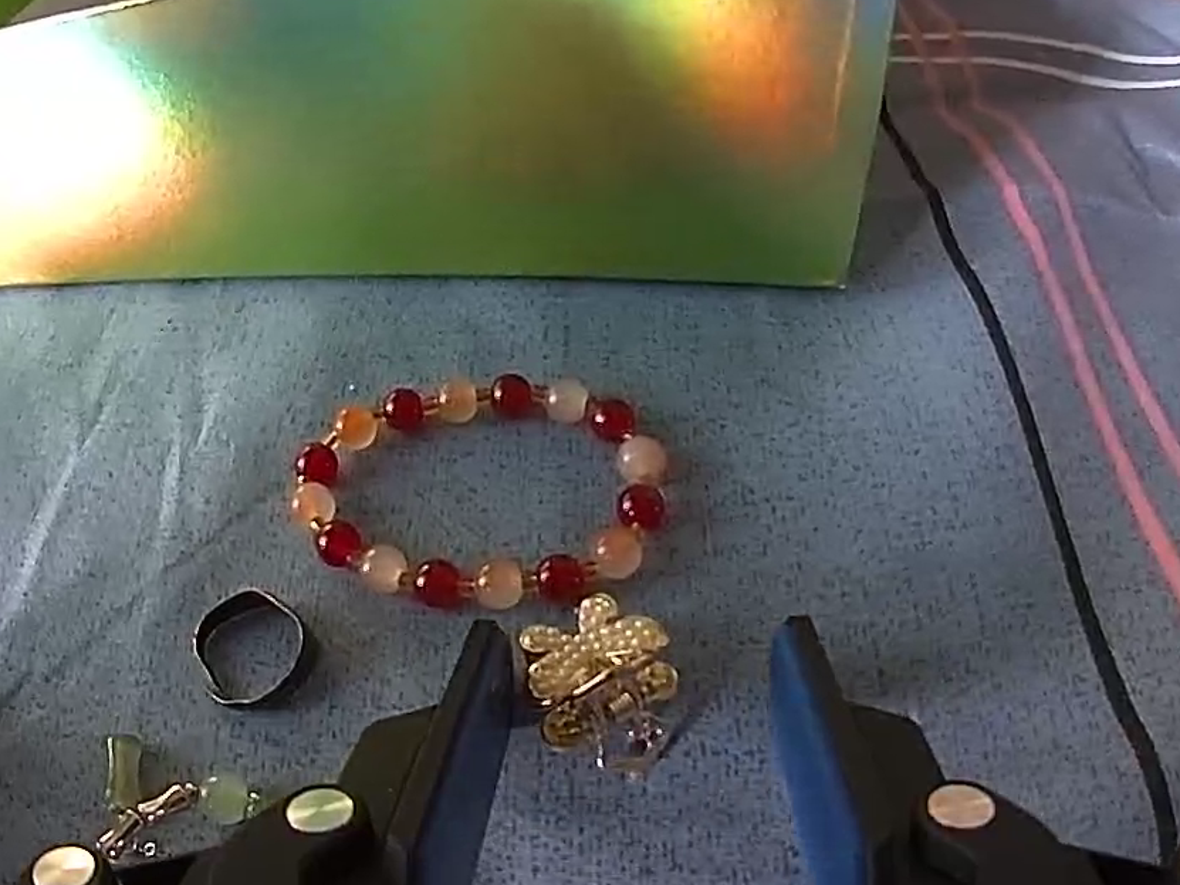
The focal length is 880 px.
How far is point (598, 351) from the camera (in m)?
0.174
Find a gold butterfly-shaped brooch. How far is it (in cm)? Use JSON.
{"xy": [595, 681], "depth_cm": 11.8}
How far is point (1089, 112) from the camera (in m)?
0.234
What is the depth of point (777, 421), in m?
0.162
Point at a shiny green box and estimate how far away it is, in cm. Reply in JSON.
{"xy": [176, 71], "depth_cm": 14.2}
